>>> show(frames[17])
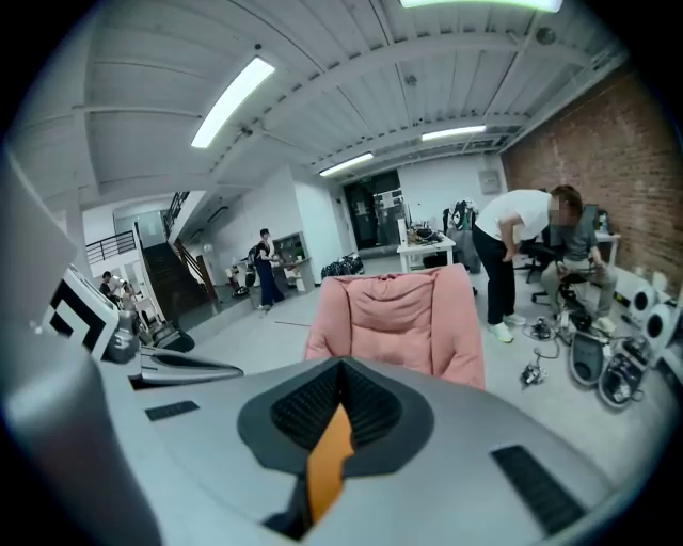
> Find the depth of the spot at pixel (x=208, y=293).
3.54 m
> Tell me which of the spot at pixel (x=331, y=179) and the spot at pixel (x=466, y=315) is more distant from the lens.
the spot at pixel (x=331, y=179)
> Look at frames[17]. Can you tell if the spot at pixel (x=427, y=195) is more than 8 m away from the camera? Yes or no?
no
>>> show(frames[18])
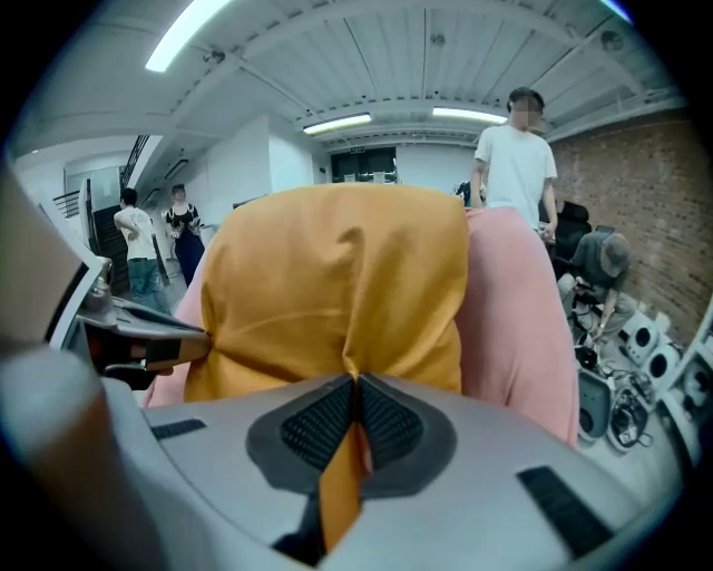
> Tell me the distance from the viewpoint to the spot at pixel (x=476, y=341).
0.18 m
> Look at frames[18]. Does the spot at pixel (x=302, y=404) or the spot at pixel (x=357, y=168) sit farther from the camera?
the spot at pixel (x=357, y=168)
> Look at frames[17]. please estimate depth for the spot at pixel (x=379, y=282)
0.69 m
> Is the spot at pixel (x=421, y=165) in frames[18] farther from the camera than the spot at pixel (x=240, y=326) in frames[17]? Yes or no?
yes
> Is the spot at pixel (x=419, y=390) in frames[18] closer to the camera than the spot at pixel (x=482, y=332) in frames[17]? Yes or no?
yes
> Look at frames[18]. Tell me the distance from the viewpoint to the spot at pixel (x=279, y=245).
0.14 m
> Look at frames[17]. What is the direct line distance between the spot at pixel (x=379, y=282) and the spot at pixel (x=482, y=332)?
1.35 m
